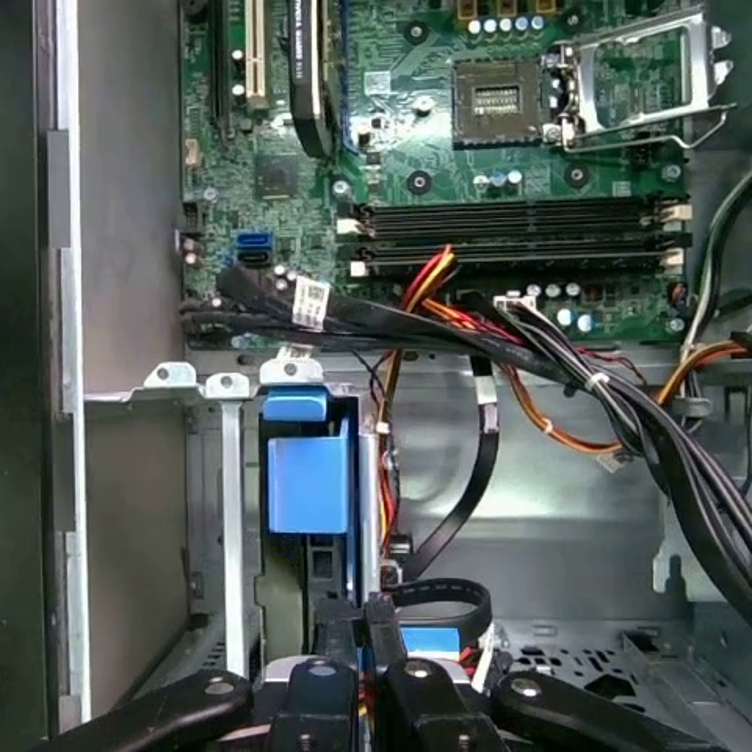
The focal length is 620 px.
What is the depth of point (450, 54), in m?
0.302
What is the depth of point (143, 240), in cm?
27.1
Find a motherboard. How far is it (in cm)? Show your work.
Position in the image: (364, 133)
Edge pixels: (184, 166), (686, 172)
Size in the image = √((686 - 184)² + (172 - 166)²) = 502 px
Actual size ≈ 24.2 cm
Distance = focal length · actual size / size in the image = 620 · 24.2 / 502 = 29.9 cm
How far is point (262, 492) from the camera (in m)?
0.174
